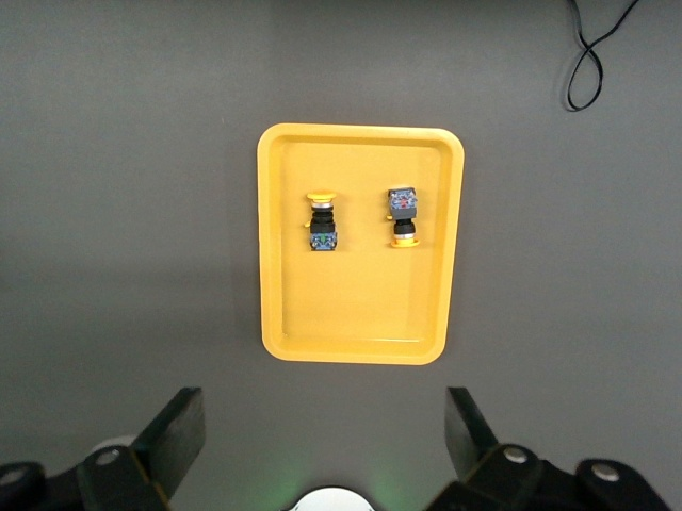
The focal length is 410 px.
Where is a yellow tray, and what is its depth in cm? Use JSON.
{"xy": [368, 302], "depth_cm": 60.9}
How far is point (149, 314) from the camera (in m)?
0.62
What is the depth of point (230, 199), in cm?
57.5
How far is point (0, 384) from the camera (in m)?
0.66
